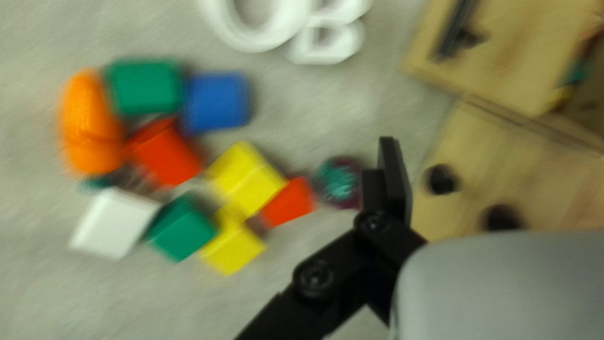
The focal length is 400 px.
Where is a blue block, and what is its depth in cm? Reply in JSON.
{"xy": [218, 102], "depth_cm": 27.9}
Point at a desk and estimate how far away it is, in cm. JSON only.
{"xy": [35, 15], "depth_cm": 24.4}
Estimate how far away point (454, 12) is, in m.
0.268
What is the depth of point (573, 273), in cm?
7.2
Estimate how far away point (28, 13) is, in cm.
24.2
